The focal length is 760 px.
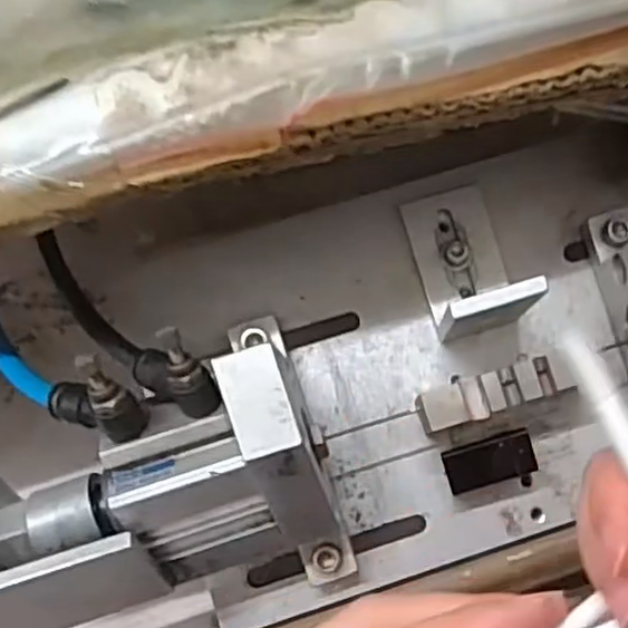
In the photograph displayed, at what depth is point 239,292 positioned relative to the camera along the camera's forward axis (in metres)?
0.335

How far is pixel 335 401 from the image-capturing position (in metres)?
0.321

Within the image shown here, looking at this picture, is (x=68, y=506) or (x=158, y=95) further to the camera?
(x=68, y=506)

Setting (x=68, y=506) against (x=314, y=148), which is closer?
(x=314, y=148)

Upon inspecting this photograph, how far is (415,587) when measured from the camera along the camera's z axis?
0.305 meters

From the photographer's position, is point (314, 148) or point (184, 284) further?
point (184, 284)

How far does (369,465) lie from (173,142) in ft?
0.489

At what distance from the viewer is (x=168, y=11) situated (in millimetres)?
277

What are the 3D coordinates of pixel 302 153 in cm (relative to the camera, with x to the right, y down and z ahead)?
(-0.1, -4.8, 24.7)

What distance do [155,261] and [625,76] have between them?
0.668 feet

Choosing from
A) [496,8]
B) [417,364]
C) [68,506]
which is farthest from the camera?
[417,364]

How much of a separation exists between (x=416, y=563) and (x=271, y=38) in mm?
202

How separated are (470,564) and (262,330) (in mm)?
131

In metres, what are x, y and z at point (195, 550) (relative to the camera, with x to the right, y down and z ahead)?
(-0.041, 0.087, 0.275)

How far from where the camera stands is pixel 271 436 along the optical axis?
0.252 meters

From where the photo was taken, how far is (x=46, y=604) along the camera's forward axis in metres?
0.267

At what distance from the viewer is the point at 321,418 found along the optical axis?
0.321 m

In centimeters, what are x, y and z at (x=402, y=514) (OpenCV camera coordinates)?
(3.8, 8.6, 31.0)

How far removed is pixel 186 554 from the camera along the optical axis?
0.275 metres

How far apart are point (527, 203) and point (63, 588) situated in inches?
9.25

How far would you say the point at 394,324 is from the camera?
32.4 centimetres

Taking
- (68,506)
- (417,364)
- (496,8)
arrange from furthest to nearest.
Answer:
(417,364) → (68,506) → (496,8)

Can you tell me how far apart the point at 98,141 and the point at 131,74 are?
0.023 meters
